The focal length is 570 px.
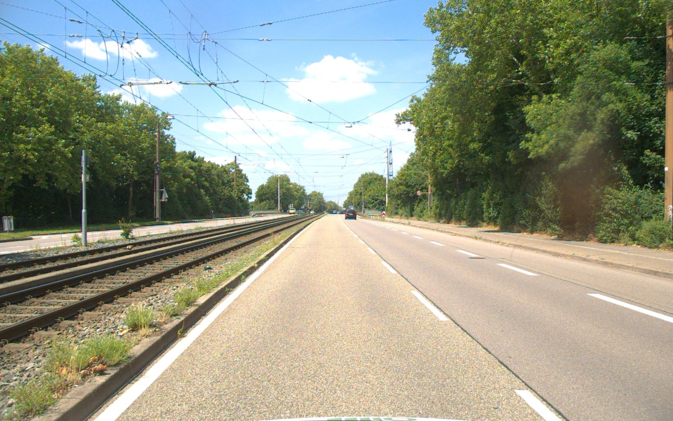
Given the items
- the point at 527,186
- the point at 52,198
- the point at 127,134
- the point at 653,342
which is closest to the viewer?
the point at 653,342

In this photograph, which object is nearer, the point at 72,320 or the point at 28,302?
the point at 72,320

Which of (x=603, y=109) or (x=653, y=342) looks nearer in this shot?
(x=653, y=342)

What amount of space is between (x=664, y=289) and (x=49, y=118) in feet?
181

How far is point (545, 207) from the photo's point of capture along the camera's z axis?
30.8 metres

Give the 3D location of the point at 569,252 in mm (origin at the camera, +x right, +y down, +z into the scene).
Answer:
(8122, 1552, 20181)

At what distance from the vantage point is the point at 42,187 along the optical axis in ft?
154

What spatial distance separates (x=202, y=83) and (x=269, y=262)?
25.7ft

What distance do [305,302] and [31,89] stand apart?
51044mm

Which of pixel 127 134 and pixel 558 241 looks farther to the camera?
pixel 127 134

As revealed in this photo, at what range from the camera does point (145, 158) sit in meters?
71.9

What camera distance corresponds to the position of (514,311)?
28.9 feet

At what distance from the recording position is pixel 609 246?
2170cm

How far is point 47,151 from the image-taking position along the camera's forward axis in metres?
47.8

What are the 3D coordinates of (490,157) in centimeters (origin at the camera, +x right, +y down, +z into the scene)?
(1038, -329, 3963)

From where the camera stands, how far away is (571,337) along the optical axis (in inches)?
274

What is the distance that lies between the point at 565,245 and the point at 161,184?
6454 centimetres

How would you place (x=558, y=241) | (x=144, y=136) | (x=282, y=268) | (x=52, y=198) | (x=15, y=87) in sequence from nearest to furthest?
(x=282, y=268) < (x=558, y=241) < (x=15, y=87) < (x=52, y=198) < (x=144, y=136)

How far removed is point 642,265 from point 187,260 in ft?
43.2

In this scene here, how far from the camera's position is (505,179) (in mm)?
38119

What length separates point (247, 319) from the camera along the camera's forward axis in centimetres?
790

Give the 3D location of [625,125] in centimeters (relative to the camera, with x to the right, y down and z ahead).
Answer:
(1161, -317, 2315)

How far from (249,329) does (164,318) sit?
3.42 feet
